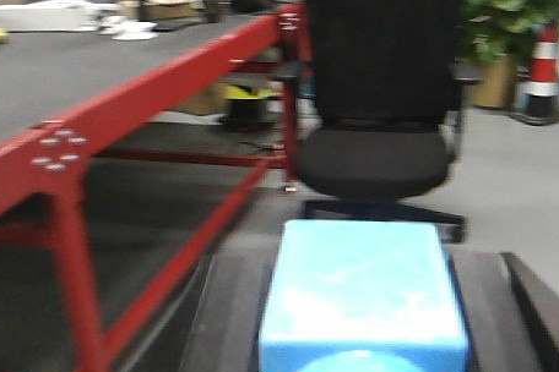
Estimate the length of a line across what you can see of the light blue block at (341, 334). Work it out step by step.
Physical size ≈ 2.9 cm
Edges: (260, 334), (465, 334)
Apparent size = 465 − 260 = 205 px
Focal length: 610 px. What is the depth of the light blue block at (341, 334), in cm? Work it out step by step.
Depth = focal length × physical size ÷ apparent size = 610 × 2.9 ÷ 205 = 8.6 cm
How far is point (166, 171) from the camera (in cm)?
266.4
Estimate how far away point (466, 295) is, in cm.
9.7
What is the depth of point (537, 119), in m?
3.139
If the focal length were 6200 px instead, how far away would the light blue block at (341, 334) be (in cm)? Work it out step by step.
Depth = focal length × physical size ÷ apparent size = 6200 × 2.9 ÷ 205 = 87.7 cm
